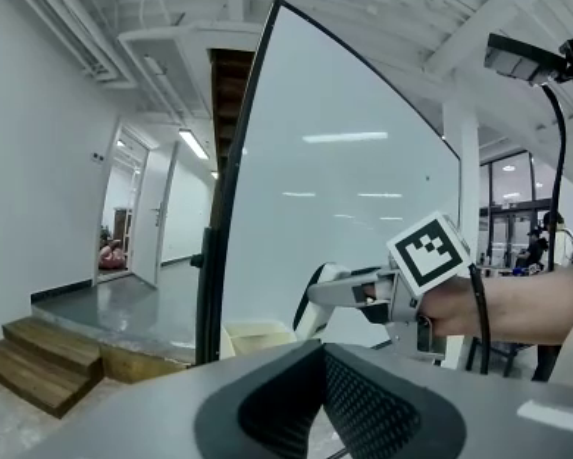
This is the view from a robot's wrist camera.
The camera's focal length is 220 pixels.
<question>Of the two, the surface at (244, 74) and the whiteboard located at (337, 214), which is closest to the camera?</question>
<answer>the whiteboard located at (337, 214)</answer>
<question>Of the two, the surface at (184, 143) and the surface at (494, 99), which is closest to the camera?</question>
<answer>the surface at (494, 99)</answer>
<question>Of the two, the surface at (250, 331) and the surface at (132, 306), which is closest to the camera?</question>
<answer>the surface at (250, 331)</answer>
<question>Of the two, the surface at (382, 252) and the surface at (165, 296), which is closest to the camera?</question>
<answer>the surface at (382, 252)</answer>
